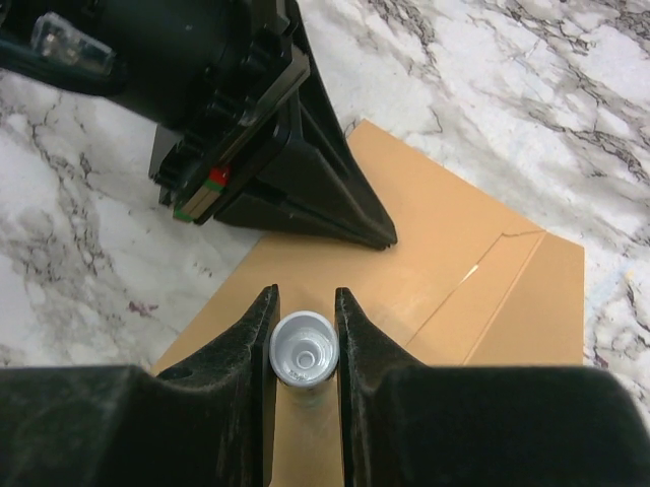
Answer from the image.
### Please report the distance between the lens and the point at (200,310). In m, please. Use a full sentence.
Looking through the camera, the point at (200,310) is about 0.186 m away.

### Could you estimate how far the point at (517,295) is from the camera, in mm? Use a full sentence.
The camera sees the point at (517,295) at a depth of 185 mm.

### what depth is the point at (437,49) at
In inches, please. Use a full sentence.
The point at (437,49) has a depth from the camera of 9.2 in.

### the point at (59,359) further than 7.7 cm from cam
yep

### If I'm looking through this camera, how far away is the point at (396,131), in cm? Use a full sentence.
From the lens, the point at (396,131) is about 21.6 cm away.

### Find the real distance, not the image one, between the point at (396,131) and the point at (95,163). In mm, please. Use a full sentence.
The straight-line distance between the point at (396,131) and the point at (95,163) is 164 mm.

